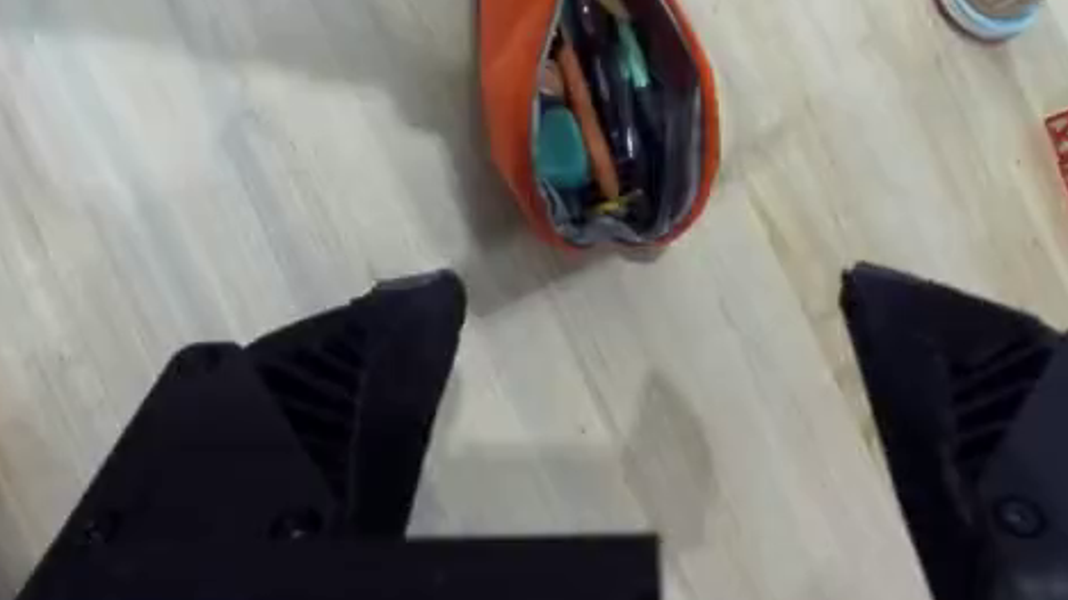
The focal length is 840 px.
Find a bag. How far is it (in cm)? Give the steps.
Pixel: (599, 92)
Endpoints: (480, 46), (695, 38)
Size in pixels = sqrt((695 - 480)^2 + (46 - 38)^2) = 215 px
True size: about 10.7 cm
Depth = focal length * true size / size in pixels = 840 * 10.7 / 215 = 41.8 cm
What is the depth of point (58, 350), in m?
0.38
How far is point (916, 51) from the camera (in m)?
0.55
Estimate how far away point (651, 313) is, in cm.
47.0
